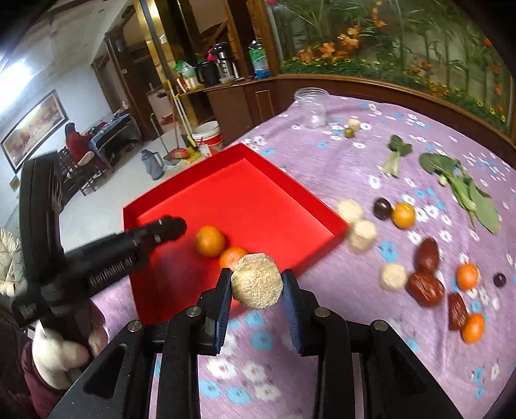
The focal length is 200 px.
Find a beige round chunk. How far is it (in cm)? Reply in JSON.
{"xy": [257, 281], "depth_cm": 10.7}
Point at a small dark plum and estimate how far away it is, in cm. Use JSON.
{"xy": [382, 208], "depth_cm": 20.4}
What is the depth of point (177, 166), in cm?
205.4
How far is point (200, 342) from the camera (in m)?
0.066
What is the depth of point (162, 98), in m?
3.472
